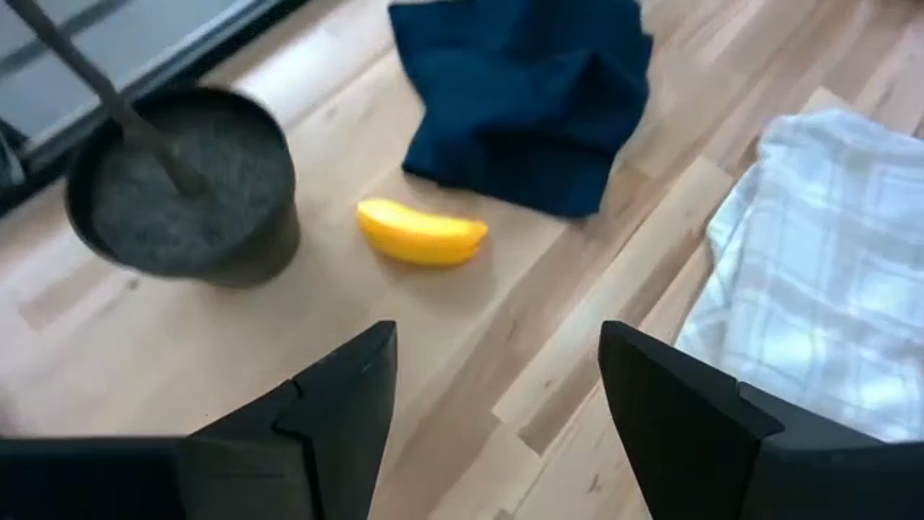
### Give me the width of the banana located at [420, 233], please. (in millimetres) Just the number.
37

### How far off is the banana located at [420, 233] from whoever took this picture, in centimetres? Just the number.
32.4

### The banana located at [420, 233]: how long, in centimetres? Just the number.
8.8

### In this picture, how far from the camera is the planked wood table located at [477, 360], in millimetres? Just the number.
333

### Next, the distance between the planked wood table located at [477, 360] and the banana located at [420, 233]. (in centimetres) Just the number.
9.8

